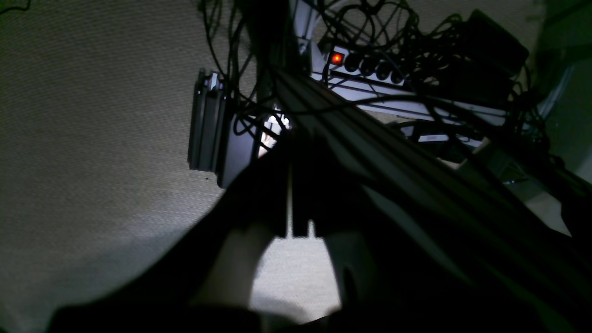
Prompt: Which object, the surface at x=169, y=97 or the surface at x=33, y=271, has more distance to the camera? Reply in plain English.
Response: Ranking the surface at x=169, y=97 and the surface at x=33, y=271 by depth, the farther comes out as the surface at x=33, y=271.

Prompt: How far away from the viewer does the surface at x=244, y=129 sit? Reply in plain English.
Response: Looking through the camera, the surface at x=244, y=129 is about 56.3 centimeters away.

Prompt: How far does the surface at x=164, y=139 sit from the surface at x=169, y=97? Reply in plain English.
Response: The distance separating the surface at x=169, y=97 and the surface at x=164, y=139 is roughly 11.3 centimeters.

Prompt: So which is further, the surface at x=81, y=276 or the surface at x=230, y=34? Reply in plain English.
Response: Between the surface at x=81, y=276 and the surface at x=230, y=34, the greater distance from the camera belongs to the surface at x=81, y=276.

Prompt: How much distance separates the camera from the surface at x=164, y=139? Reply in plain English.
Response: Looking through the camera, the surface at x=164, y=139 is about 64.9 centimeters away.

Prompt: Can you measure the surface at x=176, y=53 to the surface at x=81, y=276? Reply in plain English.
Response: The 3D distance between the surface at x=176, y=53 and the surface at x=81, y=276 comes to 74.3 centimeters.

Prompt: Give an estimate of the distance between the surface at x=244, y=129 and the surface at x=230, y=34. Reply in plain English.
Response: The distance of the surface at x=244, y=129 from the surface at x=230, y=34 is about 21.7 centimeters.

